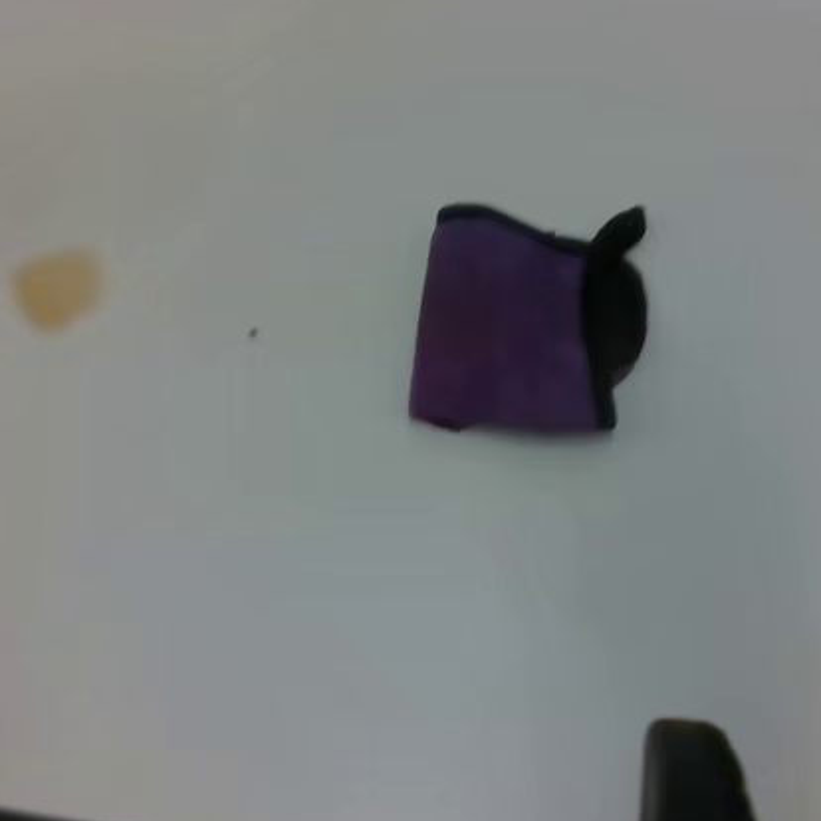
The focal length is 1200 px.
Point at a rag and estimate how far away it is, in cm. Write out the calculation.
Pixel: (508, 348)
Edges: (420, 319), (648, 321)
Span in the image = sqrt((648 - 420)^2 + (321 - 319)^2) = 228 px
True span ≈ 11.4 cm
Depth = focal length * true span / span in the image = 1200 * 11.4 / 228 = 60.0 cm
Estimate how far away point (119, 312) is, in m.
0.602
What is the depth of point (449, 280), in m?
0.577
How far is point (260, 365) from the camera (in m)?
0.585
